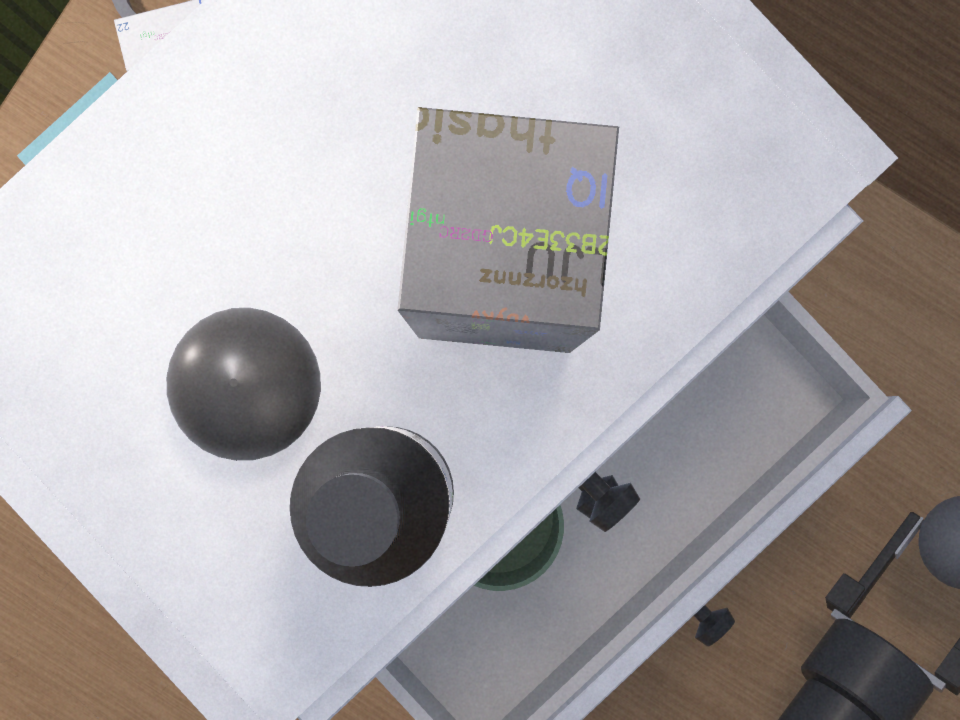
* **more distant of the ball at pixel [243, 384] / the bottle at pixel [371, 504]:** the ball
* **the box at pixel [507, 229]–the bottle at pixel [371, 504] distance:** 0.103 m
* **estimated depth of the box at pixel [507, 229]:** 0.623 m
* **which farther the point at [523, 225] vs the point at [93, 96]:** the point at [93, 96]
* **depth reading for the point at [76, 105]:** 1.495 m
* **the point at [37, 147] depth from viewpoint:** 1.494 m
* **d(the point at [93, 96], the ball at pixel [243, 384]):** 0.788 m
